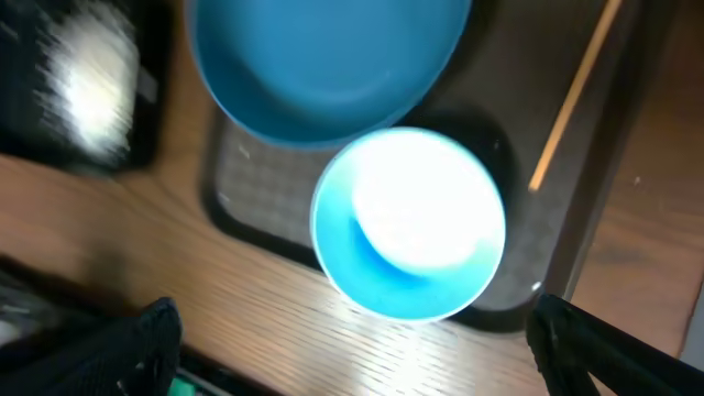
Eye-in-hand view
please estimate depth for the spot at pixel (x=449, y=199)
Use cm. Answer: 24.5 centimetres
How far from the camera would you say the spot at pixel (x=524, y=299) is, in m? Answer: 0.244 metres
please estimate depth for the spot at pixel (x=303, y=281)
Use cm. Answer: 30.3 centimetres
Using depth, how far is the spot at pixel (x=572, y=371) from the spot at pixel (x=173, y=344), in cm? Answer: 9.8 centimetres
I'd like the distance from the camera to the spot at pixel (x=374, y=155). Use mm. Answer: 242 millimetres
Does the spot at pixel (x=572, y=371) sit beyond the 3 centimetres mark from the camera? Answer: yep
